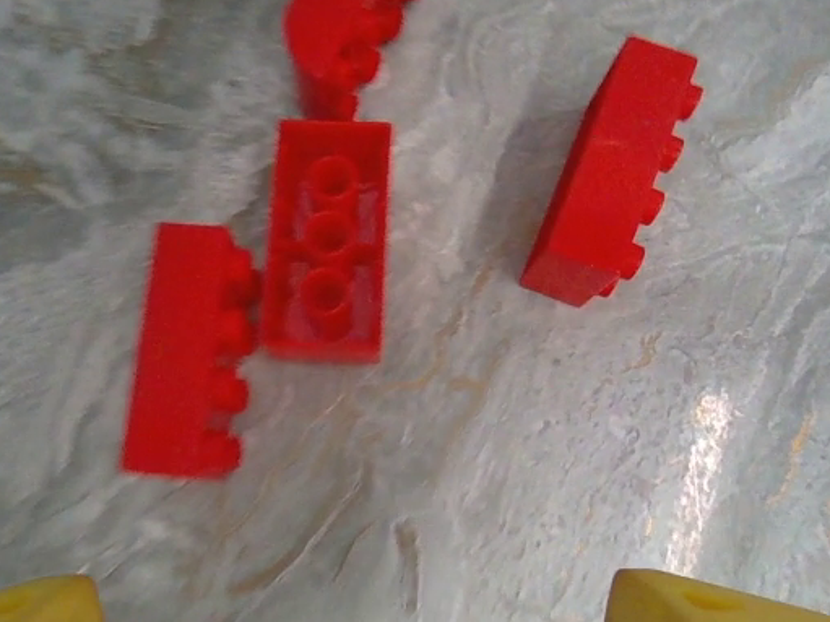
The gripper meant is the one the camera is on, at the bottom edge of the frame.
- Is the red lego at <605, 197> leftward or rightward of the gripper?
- Right
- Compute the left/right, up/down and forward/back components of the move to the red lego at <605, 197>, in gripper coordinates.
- 6.3 centimetres right, 4.2 centimetres up, 9.3 centimetres forward
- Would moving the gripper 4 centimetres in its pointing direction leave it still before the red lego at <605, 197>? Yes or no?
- Yes
